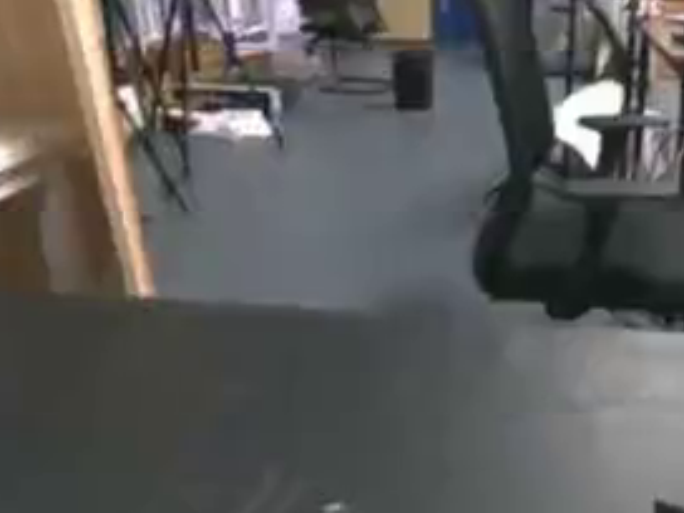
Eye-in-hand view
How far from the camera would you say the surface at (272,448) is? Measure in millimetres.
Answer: 453 millimetres
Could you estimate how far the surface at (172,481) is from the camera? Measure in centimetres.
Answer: 43.1 centimetres
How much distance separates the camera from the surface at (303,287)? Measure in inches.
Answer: 107.5 inches
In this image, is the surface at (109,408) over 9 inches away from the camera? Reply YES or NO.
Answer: YES
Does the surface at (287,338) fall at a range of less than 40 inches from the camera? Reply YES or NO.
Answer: YES
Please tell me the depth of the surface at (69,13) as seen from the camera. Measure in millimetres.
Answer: 1111 millimetres
